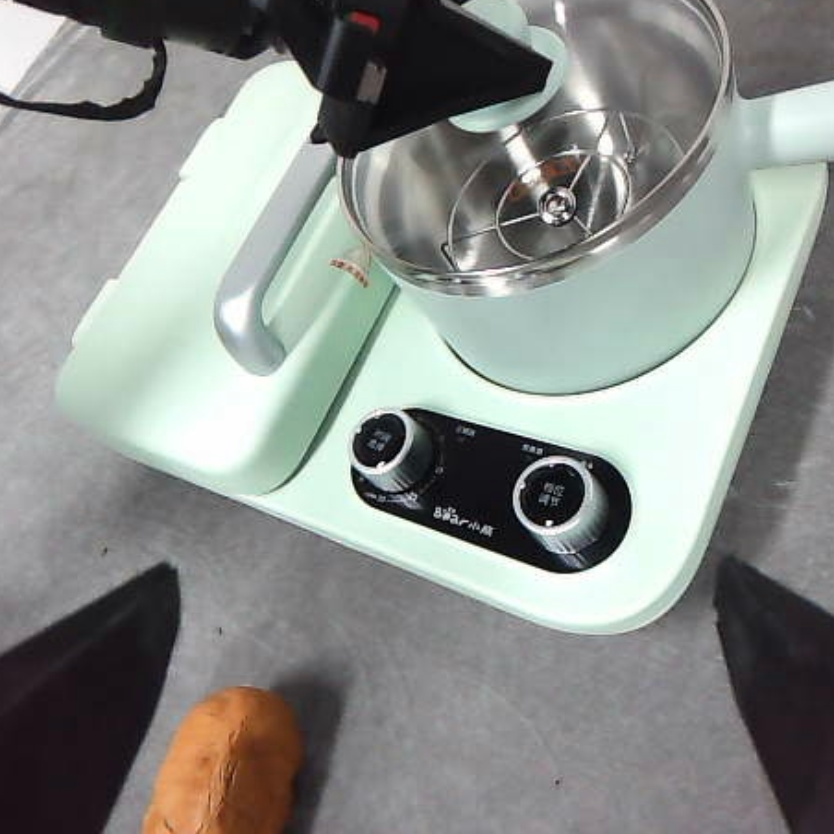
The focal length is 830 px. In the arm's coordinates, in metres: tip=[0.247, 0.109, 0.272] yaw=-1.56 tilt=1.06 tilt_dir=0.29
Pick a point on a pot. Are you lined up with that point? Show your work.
Pot: at (613, 261)
Going straight down, the gripper lands at: (747, 828)
Error right in the image ≈ 0.012 m (as if seen from straight overhead; perspective puts the point's pixel left of the landing spot)
Error up in the image ≈ 0.154 m
Image right, in the arm's axes = (cos(yaw), sin(yaw)) = (cos(-1.56), sin(-1.56)) = (0.011, -1.000)
Image up, in the arm's axes = (-sin(yaw), cos(yaw)) = (1.000, 0.011)
Move = error right * image right + error up * image up = 0.012 * (0.011, -1.000) + 0.154 * (1.000, 0.011) = (0.154, -0.010) m
Target = tip + move = (0.247, 0.109) + (0.154, -0.010) = (0.401, 0.099) m
Distance to move = sqrt(0.154^2 + (-0.010)^2) = 0.154 m
Lined up (within 0.02 m)? 0.154 >= 0.02, so no
